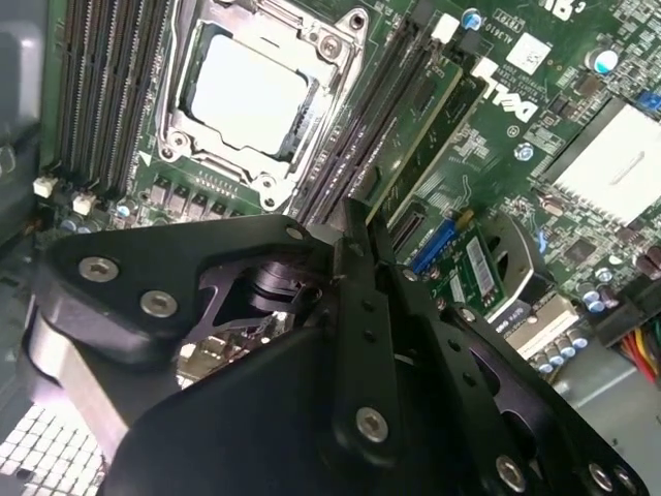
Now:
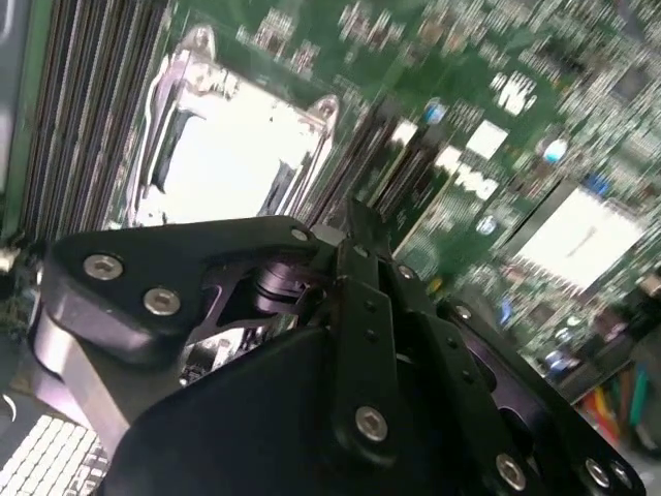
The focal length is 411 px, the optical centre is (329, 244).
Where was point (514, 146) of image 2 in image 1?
[558, 61]
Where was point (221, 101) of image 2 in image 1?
[246, 15]
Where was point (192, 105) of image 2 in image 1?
[218, 20]
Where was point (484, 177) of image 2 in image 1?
[523, 99]
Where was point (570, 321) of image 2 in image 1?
[612, 260]
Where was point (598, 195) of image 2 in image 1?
[651, 114]
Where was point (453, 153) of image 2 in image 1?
[491, 67]
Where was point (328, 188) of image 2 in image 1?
[358, 108]
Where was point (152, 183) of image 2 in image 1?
[179, 108]
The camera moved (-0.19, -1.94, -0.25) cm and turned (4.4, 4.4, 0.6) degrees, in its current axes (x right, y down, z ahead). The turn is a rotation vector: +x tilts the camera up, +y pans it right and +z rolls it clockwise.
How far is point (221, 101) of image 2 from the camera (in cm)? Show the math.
Same point in image 1: (246, 15)
Lens distortion: small
With the camera's turn undone = (246, 15) rotated by (-4.4, -4.4, -0.6) degrees = (214, 52)
Shift in y = 52 - 101 = -49 px
Pixels from centre = 52 - 244 = -192 px
Depth = (focal length * move down - pixels from centre * move ahead) / shift = (411 * (-1.94) - (-192) * (-0.25)) / (-49) = (-797.34 - 48) / (-49) = -845.34 / (-49) = 17.3 cm
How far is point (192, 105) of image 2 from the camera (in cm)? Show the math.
Same point in image 1: (218, 20)
Lens distortion: small
With the camera's turn undone = (218, 20) rotated by (-4.4, -4.4, -0.6) degrees = (186, 56)
Shift in y = 56 - 105 = -49 px
Pixels from centre = 56 - 244 = -188 px
Depth = (focal length * move down - pixels from centre * move ahead) / shift = (411 * (-1.94) - (-188) * (-0.25)) / (-49) = (-797.34 - 47) / (-49) = -844.34 / (-49) = 17.2 cm
